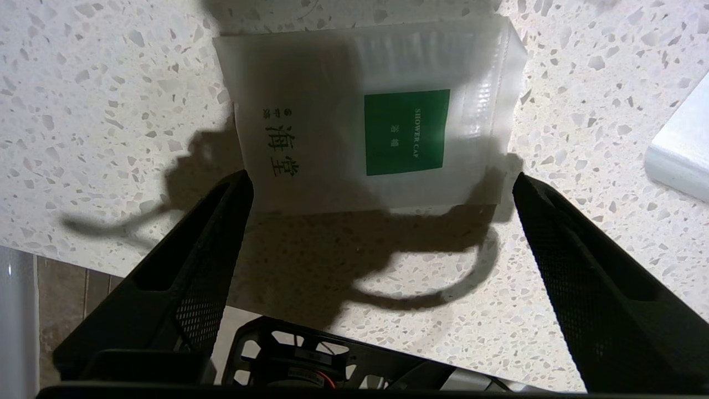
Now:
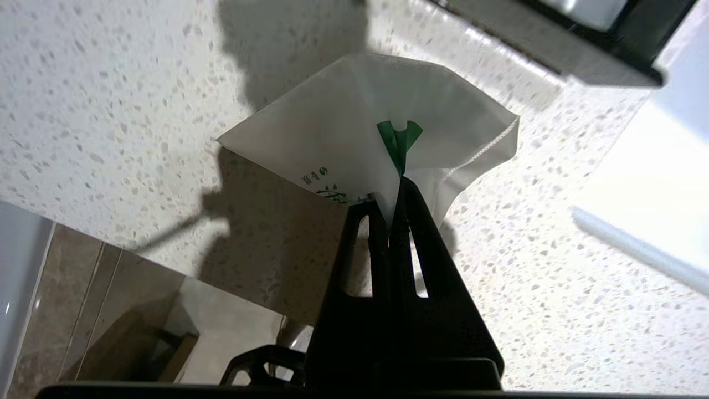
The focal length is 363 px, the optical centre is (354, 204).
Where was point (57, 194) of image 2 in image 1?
out of view
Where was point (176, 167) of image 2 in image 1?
[75, 147]
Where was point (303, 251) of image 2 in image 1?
[272, 241]
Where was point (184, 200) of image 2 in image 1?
[100, 190]
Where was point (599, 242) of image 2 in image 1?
[680, 198]
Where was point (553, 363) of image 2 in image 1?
hidden
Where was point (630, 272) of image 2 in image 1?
out of view
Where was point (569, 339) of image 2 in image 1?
hidden
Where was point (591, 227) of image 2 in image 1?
[671, 179]
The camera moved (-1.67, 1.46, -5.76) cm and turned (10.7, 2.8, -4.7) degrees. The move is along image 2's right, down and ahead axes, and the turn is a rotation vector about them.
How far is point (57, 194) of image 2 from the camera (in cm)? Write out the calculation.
Same point in image 1: out of view, so can't triangulate
Depth ≈ 19.3 cm
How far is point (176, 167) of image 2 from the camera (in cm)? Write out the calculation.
Same point in image 1: (75, 147)
Lens distortion: small
With the camera's turn undone = (75, 147) rotated by (-10.7, -2.8, 4.7) degrees = (54, 190)
Shift in x = 54 − 176 = -122 px
Pixels from centre = 54 − 354 = -300 px
Depth = (focal length × move right − pixels from centre × move ahead) / shift = (363 × (-1.67) − (-300) × (-5.76)) / (-122) = (-606.21 − 1728) / (-122) = -2334.21 / (-122) = 19.1 cm
